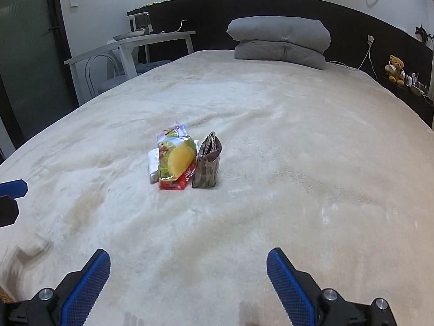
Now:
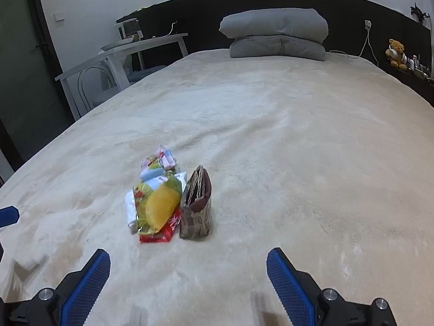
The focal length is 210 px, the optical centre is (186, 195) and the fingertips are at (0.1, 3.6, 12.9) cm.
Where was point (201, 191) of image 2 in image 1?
[214, 147]
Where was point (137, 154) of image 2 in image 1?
[153, 128]
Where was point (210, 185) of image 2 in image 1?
[220, 145]
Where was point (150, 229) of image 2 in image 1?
[170, 177]
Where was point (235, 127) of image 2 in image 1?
[238, 114]
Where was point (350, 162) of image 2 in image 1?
[332, 148]
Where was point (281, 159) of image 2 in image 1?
[274, 139]
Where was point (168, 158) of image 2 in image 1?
[182, 130]
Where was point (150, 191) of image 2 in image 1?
[173, 147]
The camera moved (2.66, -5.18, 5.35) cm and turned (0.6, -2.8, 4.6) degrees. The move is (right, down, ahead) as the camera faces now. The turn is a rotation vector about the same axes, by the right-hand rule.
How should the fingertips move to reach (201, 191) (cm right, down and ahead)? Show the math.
Match in image 1: (214, 147)
Lens distortion: small
Corrected for the turn = (214, 147) rotated by (-0.6, 2.8, -4.6) degrees = (221, 146)
Parallax in y = 146 - 191 = -45 px
Pixels from centre = 146 - 195 = -49 px
Depth = (focal length · move down - pixels from centre · move ahead) / parallax = (210 · (-5.18) - (-49) · 5.35) / (-45) = (-1087.8 - (-262.15)) / (-45) = -825.65 / (-45) = 18.3 cm
Right of the camera = (x - centre x) · depth / focal length = (201 - 186) · 18.3 / 210 = 1.3 cm
Down from the camera = (y - centre y) · depth / focal length = (191 - 195) · 18.3 / 210 = -0.3 cm
Offset = (right, down, depth) - fingertips = (1.3, -0.3, 18.3) - (0.1, 3.6, 12.9) = (1.2, -3.9, 5.4) cm
Would closing now pinch that exact spot? no
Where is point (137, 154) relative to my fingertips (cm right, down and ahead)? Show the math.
Match in image 1: (153, 128)
Lens distortion: small
Corrected for the turn = (153, 128) rotated by (-0.6, 2.8, -4.6) degrees = (158, 133)
Parallax in x = 158 - 137 = 21 px
Pixels from centre = 158 - 186 = -28 px
Depth = (focal length · move right - pixels from centre · move ahead) / parallax = (210 · 2.66 - (-28) · 5.35) / 21 = (558.6 - (-149.8)) / 21 = 708.4 / 21 = 33.7 cm
Right of the camera ≈ -8.1 cm
Down from the camera ≈ -6.8 cm
Offset = (right, down, depth) - fingertips = (-8.1, -6.8, 33.7) - (0.1, 3.6, 12.9) = (-8.2, -10.4, 20.8) cm
Would closing now pinch that exact spot? no
